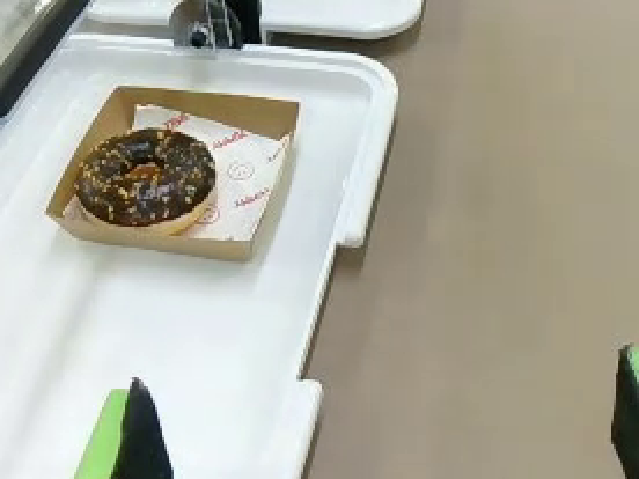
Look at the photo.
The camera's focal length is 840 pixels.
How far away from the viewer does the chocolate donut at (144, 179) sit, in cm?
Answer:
It's about 53.8 centimetres away.
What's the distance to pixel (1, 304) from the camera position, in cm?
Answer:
50.8 centimetres, roughly.
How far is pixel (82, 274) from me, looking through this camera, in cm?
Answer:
I'd say 52.2 centimetres.
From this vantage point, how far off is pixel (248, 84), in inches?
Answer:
24.3 inches, roughly.
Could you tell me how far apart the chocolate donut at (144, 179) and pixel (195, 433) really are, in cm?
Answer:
Roughly 17.7 centimetres in a straight line.
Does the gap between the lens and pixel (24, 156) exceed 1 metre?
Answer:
No
